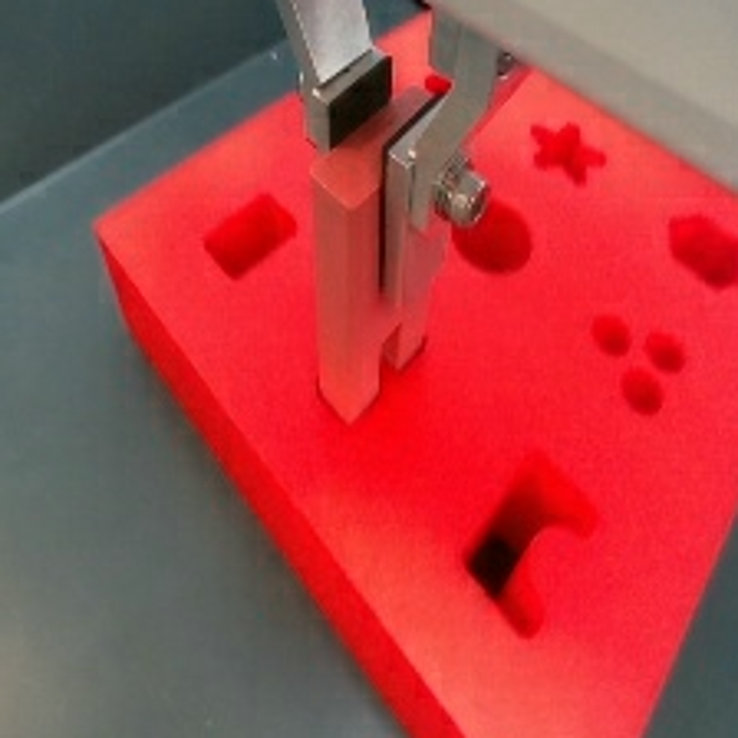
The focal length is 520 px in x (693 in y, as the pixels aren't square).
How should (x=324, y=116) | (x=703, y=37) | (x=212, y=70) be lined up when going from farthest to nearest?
1. (x=212, y=70)
2. (x=324, y=116)
3. (x=703, y=37)

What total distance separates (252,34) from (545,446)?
305 mm

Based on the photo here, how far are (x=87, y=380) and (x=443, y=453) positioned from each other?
16.6 cm

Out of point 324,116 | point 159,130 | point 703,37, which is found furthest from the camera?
point 159,130

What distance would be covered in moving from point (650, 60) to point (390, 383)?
12.4 cm

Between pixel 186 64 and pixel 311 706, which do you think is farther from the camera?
pixel 186 64

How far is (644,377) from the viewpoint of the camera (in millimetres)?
192

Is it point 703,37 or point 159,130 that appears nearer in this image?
point 703,37

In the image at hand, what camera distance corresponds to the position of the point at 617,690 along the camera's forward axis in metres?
0.141

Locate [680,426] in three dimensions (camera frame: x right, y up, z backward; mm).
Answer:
(108, -15, -182)

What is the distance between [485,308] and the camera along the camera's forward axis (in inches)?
7.89

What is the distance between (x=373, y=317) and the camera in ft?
0.493

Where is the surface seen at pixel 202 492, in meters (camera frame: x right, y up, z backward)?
(-0.069, -0.038, -0.210)

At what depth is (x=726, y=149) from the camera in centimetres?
6.3

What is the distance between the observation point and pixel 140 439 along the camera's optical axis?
21.9cm

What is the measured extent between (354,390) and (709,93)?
114 millimetres

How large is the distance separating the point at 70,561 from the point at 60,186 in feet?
0.584

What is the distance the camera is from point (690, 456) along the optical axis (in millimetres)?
176

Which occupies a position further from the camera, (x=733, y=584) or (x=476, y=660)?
(x=733, y=584)

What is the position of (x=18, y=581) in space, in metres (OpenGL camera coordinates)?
(-0.132, -0.060, -0.188)

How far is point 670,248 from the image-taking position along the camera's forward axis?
0.241 metres

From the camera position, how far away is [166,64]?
32.0 centimetres

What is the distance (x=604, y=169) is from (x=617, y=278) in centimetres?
5.6
